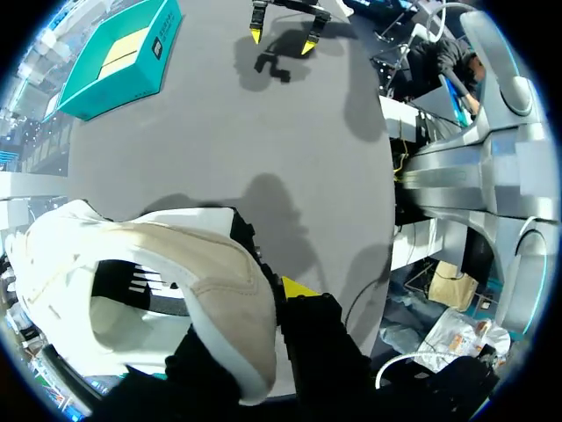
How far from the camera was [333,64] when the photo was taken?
1.273 ft

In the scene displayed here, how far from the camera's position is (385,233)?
0.442 m

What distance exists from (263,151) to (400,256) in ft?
2.579

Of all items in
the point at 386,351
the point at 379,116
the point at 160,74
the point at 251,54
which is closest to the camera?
the point at 160,74

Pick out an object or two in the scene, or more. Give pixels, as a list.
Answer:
- white sneaker [175, 299]

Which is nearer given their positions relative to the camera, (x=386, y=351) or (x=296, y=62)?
(x=296, y=62)

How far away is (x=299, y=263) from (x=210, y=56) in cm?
57.3

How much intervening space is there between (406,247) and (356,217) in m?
0.548

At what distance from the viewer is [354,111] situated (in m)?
0.406

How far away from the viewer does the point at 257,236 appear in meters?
0.393

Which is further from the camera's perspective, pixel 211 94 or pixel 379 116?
pixel 379 116

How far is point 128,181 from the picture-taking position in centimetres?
33.7

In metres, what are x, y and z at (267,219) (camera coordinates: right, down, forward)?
(-0.015, 0.019, 0.394)

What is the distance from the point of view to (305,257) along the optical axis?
0.412 meters

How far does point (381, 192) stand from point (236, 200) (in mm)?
365

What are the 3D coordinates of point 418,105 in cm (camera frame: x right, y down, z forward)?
(97.4, -70.7, 82.2)

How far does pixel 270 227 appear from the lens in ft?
1.300

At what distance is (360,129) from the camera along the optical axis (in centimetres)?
41.1
